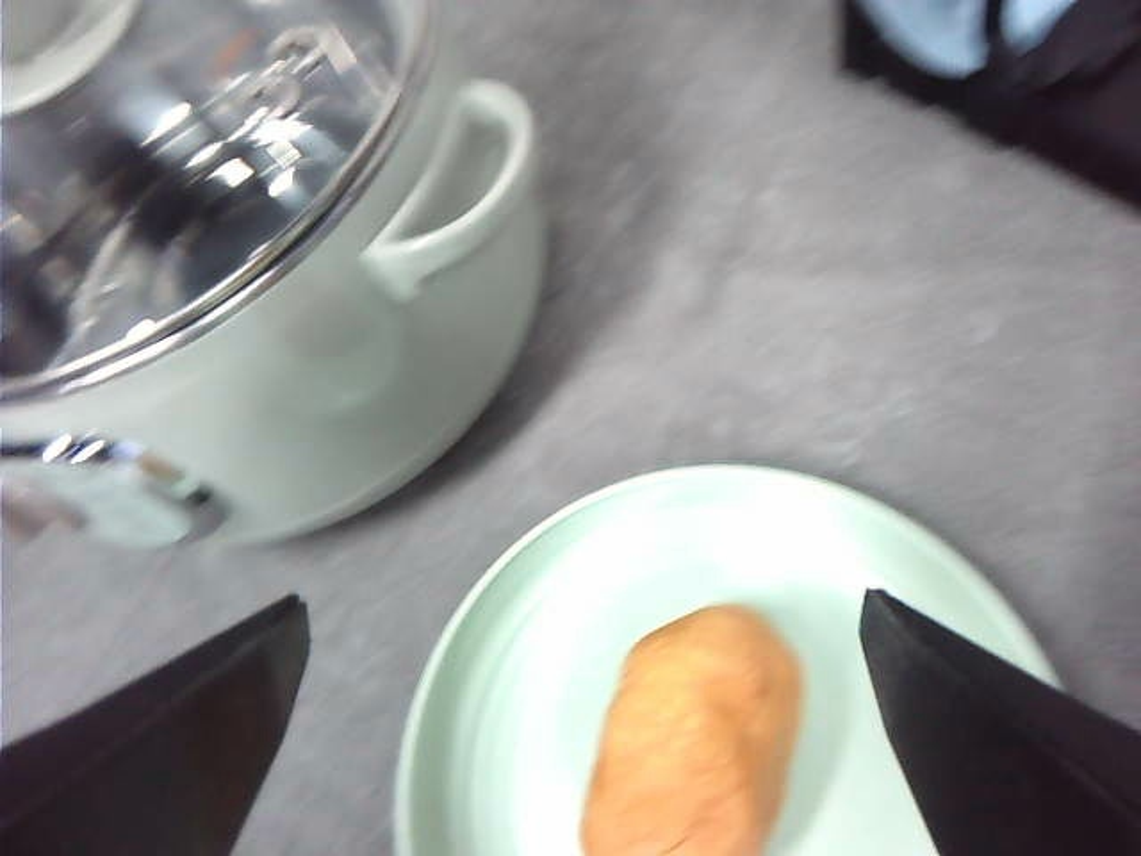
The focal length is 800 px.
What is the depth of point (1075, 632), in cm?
25.6
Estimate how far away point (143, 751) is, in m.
0.081
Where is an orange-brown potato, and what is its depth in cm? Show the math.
Pixel: (703, 717)
Edges: (608, 718), (789, 760)
Apparent size = √((789 − 608)² + (760 − 718)²) = 186 px
Physical size ≈ 5.1 cm
Distance = focal length × physical size / apparent size = 800 × 5.1 / 186 = 21.9 cm
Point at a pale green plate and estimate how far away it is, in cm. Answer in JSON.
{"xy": [521, 676], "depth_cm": 28.6}
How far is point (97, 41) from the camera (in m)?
0.245
